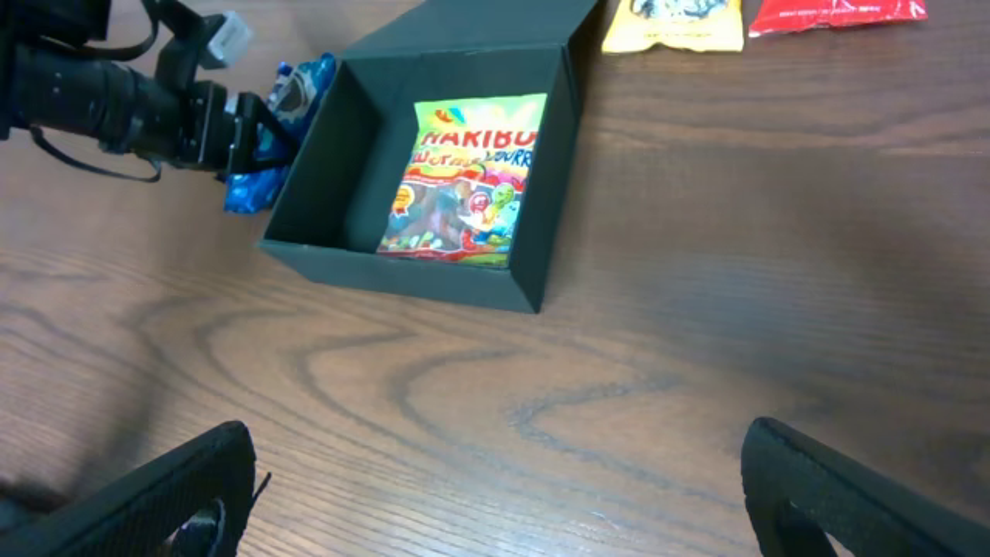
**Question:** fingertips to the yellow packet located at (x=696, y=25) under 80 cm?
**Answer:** yes

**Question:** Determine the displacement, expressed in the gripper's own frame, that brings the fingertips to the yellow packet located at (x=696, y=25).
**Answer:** 16.7 cm to the right; 8.9 cm up; 38.8 cm forward

